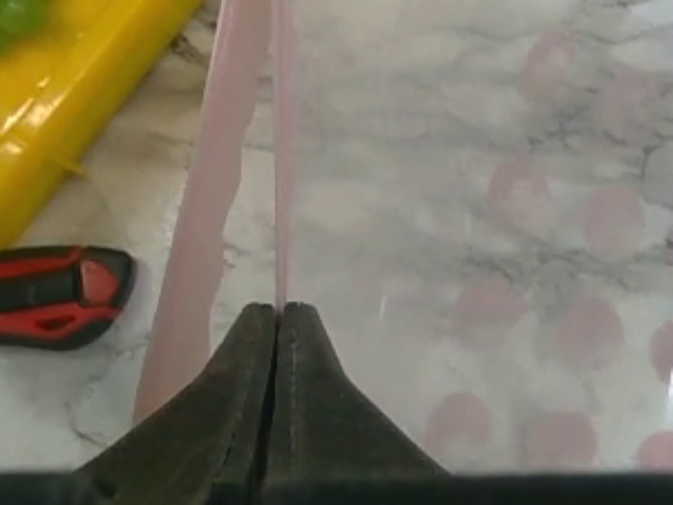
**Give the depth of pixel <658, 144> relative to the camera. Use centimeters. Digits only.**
32.3

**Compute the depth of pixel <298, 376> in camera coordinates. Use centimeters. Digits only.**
11.1

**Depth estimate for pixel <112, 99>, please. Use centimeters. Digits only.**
32.3

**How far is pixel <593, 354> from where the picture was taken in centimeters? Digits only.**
31.8

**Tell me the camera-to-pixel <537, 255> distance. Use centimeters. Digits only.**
32.4

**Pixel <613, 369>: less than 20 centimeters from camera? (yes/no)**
No

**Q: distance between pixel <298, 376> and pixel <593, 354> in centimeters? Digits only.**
22.9

